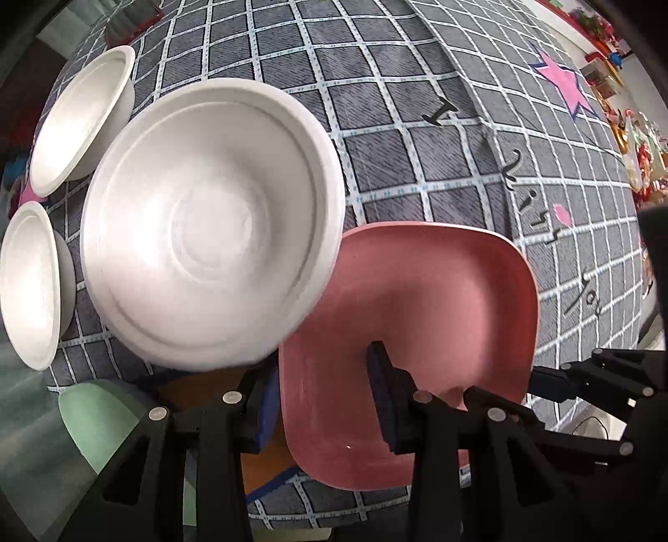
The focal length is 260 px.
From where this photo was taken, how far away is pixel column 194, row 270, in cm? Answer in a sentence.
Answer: In this image, the depth of pixel column 194, row 270 is roughly 10.9 cm.
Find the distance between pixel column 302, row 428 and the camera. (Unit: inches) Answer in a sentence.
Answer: From where the picture was taken, pixel column 302, row 428 is about 4.1 in away.
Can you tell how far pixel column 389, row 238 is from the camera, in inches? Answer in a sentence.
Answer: Pixel column 389, row 238 is at a depth of 4.1 in.
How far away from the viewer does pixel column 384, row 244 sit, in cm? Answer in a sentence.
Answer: In camera coordinates, pixel column 384, row 244 has a depth of 10.7 cm.
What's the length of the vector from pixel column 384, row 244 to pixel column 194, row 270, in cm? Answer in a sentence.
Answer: In the real scene, pixel column 384, row 244 and pixel column 194, row 270 are separated by 8.8 cm, point to point.
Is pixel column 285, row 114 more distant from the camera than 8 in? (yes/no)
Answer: No.
